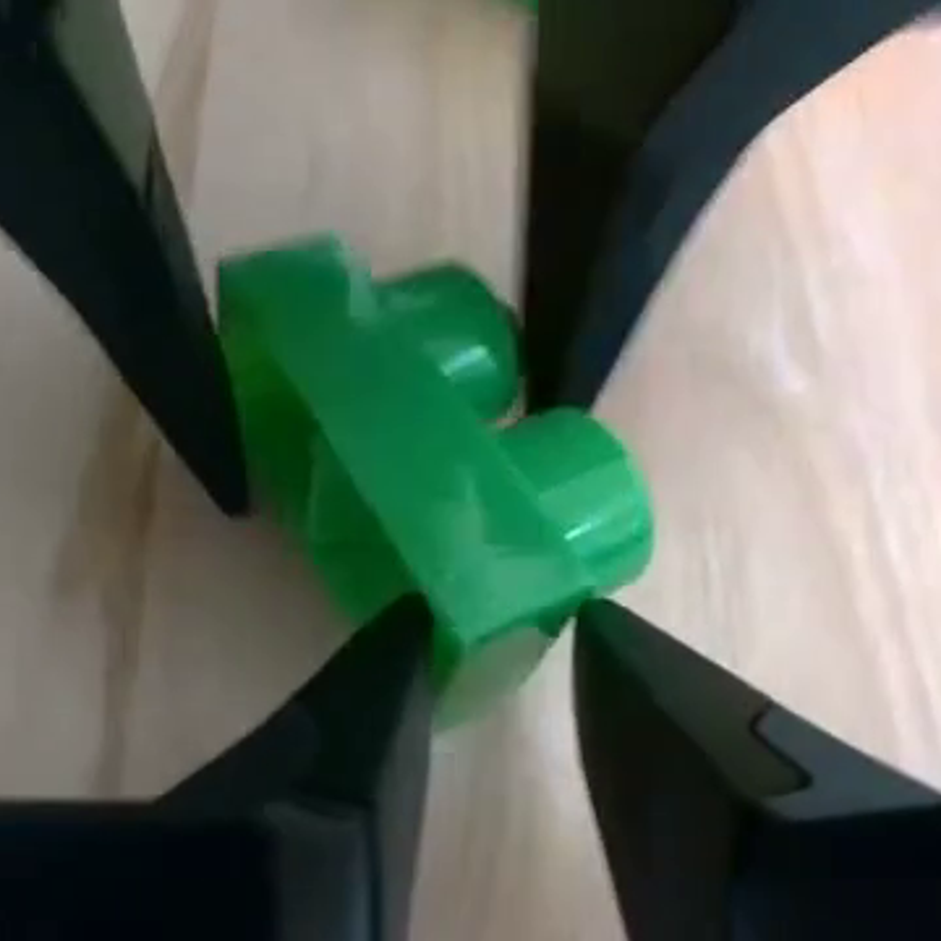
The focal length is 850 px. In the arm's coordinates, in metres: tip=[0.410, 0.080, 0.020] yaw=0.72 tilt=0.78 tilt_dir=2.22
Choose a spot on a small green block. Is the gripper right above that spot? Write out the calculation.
Small green block: pixel (461, 508)
Going straight down, the gripper lands at: (500, 621)
Gap right in the picture ≈ -0.007 m
Gap up in the picture ≈ 0.009 m
Picture right, in the arm's axes = (cos(yaw), sin(yaw)) = (cos(0.72), sin(0.72)) = (0.752, 0.659)
Picture up, in the arm's axes = (-sin(yaw), cos(yaw)) = (-0.659, 0.752)
Move = gap right × picture right + gap up × picture up = -0.007 × (0.752, 0.659) + 0.009 × (-0.659, 0.752) = (-0.011, 0.002) m
Goal = tip + move = (0.410, 0.080) + (-0.011, 0.002) = (0.399, 0.082) m
Length of the move = √((-0.011)² + 0.002²) = 0.011 m
Lined up (within 0.02 m)? 0.011 < 0.02, so yes
